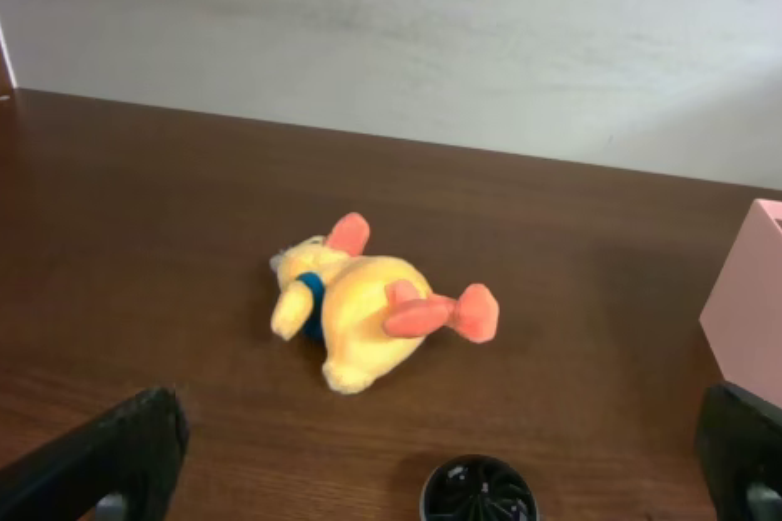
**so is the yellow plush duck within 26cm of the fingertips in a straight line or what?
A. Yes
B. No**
A

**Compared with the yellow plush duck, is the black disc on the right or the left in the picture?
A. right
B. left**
A

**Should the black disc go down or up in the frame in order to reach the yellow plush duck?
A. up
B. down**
A

